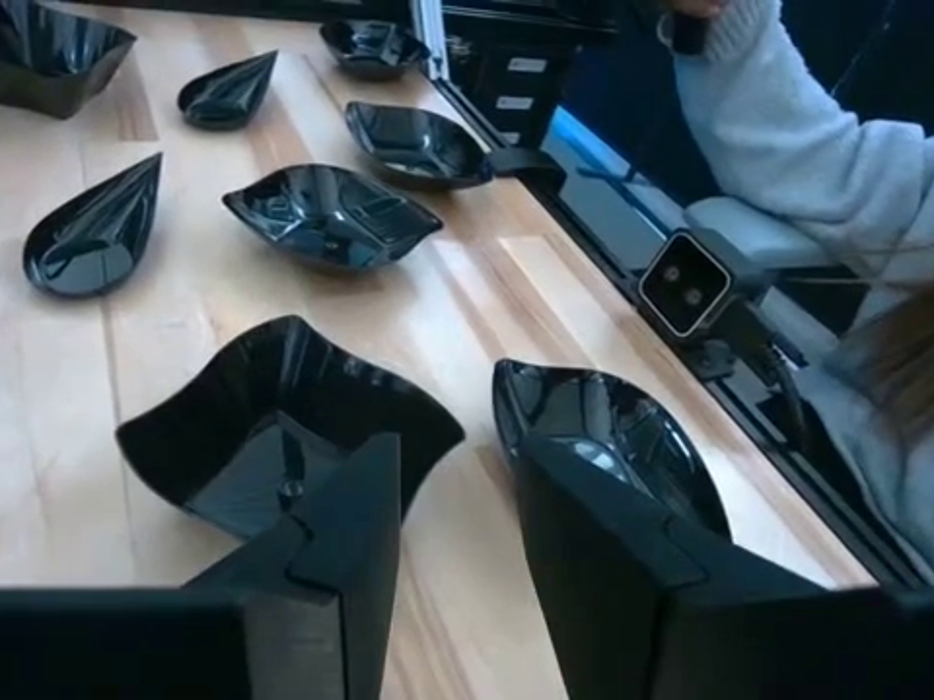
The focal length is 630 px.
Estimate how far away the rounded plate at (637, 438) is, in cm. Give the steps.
True size ≈ 8.7 cm
Edges: (493, 396), (707, 468)
Size in the image = √((707 - 493)² + (468 - 396)²) = 226 px
Distance from the camera = focal length × true size / size in the image = 630 × 8.7 / 226 = 24.3 cm
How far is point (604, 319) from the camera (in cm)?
34.1
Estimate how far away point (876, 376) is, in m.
0.594
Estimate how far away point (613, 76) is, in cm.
235.0
